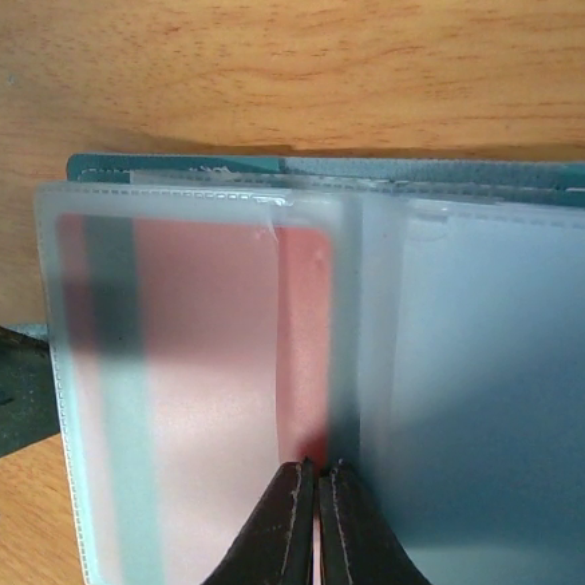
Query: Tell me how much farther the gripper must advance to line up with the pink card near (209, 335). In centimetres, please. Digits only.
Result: 1.2
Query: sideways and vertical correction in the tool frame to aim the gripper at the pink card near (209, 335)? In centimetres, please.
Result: left 1.9, up 2.6
